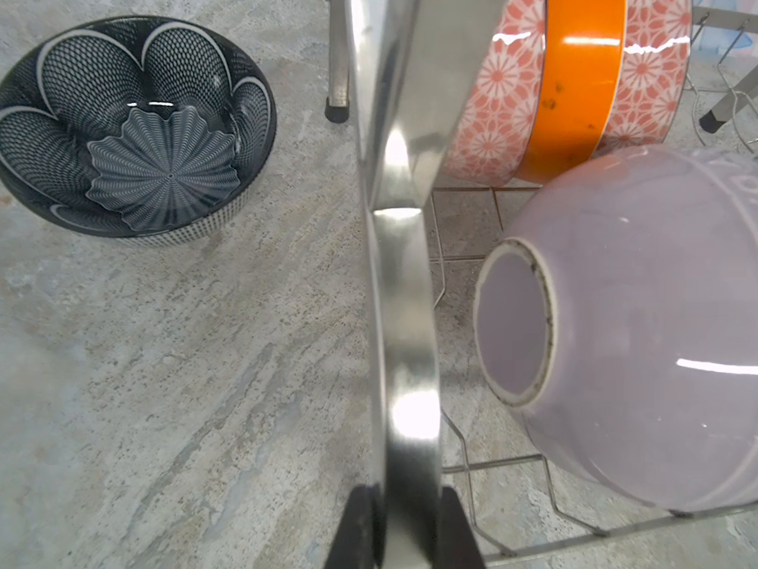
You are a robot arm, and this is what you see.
the dark blue petal-patterned ceramic bowl @ (134, 113) side relative to gripper (left/right): left
TCP correction for the lavender bowl @ (665, 312): right: 2.5 inches / up: 1.2 inches
the dark blue petal-patterned ceramic bowl @ (134, 113) approach-axis distance ahead of gripper: 7.1 inches
the lavender bowl @ (665, 312) forward offset from the fingertips along the tool axis: 1.0 inches
